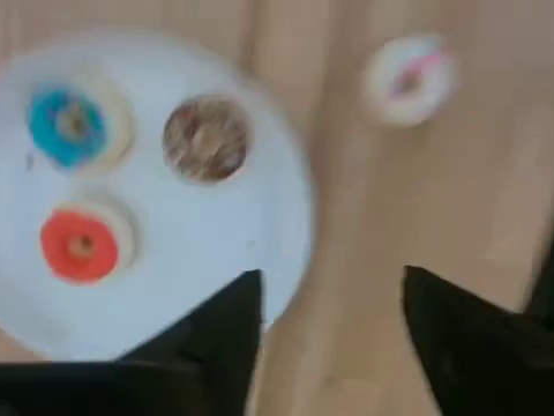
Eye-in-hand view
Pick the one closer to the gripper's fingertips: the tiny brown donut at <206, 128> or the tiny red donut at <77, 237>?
The tiny brown donut
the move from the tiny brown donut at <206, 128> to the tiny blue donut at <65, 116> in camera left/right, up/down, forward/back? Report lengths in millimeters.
Left by 69mm, up by 3mm and back by 16mm
